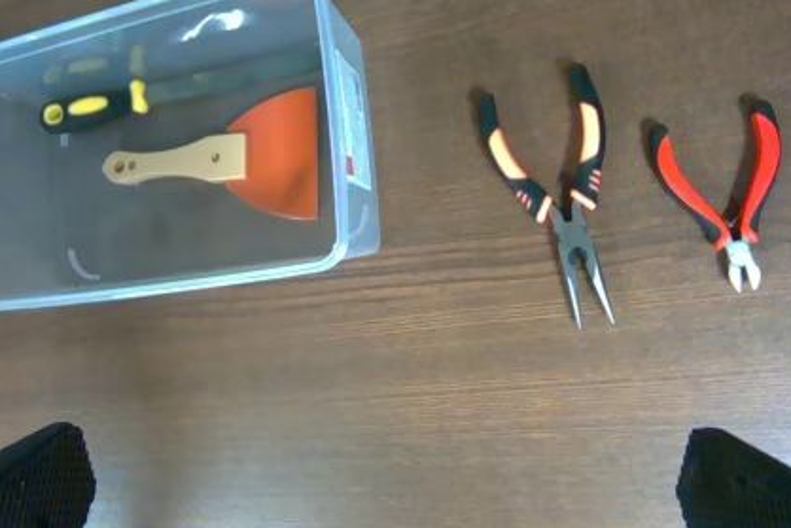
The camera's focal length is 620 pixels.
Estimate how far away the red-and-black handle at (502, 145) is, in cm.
41.5
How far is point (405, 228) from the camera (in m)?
0.433
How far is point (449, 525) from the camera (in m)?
0.414
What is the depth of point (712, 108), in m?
0.376
